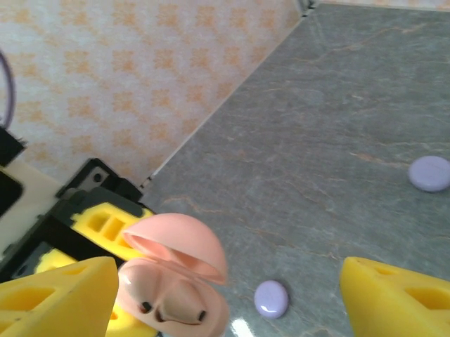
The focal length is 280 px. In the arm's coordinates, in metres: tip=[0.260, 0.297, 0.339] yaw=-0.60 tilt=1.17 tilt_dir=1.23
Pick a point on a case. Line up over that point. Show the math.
Case: at (171, 302)
Spot straight below the gripper: (230, 270)
Offset right in the picture ≈ -0.022 m
Offset up in the picture ≈ -0.008 m
Picture right, in the arm's axes = (cos(yaw), sin(yaw)) = (cos(-0.60), sin(-0.60)) = (0.825, -0.565)
Picture up, in the arm's axes = (-sin(yaw), cos(yaw)) = (0.565, 0.825)
Move = offset right * picture right + offset up * picture up = -0.022 * (0.825, -0.565) + (-0.008) * (0.565, 0.825) = (-0.023, 0.006) m
Target = tip + move = (0.260, 0.297) + (-0.023, 0.006) = (0.237, 0.303) m
Distance to move = sqrt((-0.023)^2 + 0.006^2) = 0.024 m
Lined up before the move (within 0.02 m)? 0.024 >= 0.02, so no
